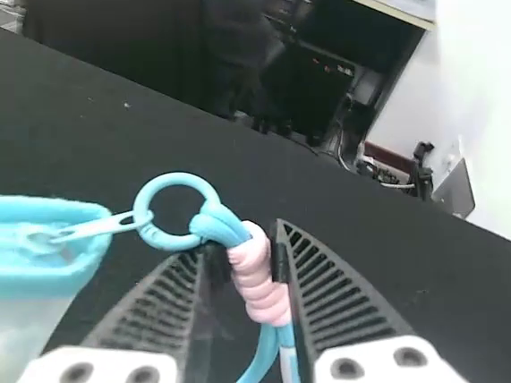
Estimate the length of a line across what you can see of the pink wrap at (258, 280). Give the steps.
True span ≈ 2.9 cm
Endpoints: (244, 244), (277, 326)
Span in the image = sqrt((277 - 244)^2 + (326 - 244)^2) = 88 px
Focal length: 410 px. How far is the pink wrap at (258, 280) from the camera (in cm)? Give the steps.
Distance = focal length * true span / span in the image = 410 * 2.9 / 88 = 13.5 cm
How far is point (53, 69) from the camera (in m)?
0.481
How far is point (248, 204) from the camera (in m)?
0.405
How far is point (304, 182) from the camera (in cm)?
45.0
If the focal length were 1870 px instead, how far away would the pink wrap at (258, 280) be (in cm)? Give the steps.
Distance = focal length * true span / span in the image = 1870 * 2.9 / 88 = 61.6 cm
